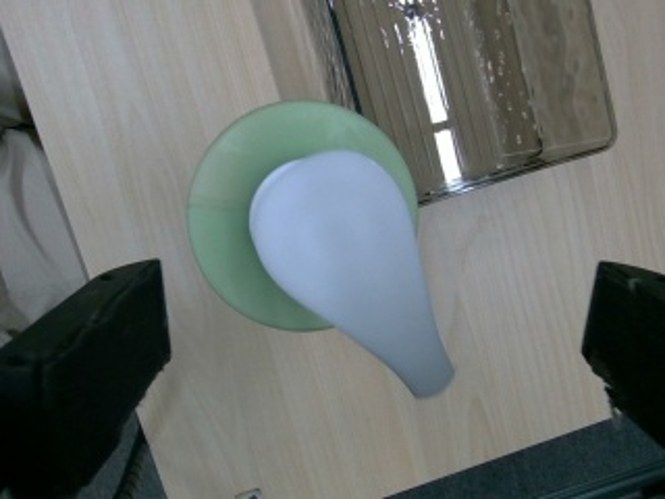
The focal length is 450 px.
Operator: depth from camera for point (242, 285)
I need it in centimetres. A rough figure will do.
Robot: 15
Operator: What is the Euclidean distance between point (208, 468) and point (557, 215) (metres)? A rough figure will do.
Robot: 0.34
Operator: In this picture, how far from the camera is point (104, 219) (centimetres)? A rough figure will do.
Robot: 32
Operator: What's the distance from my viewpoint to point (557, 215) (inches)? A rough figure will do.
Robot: 14
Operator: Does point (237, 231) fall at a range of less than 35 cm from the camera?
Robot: Yes
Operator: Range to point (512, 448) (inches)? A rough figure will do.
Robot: 15
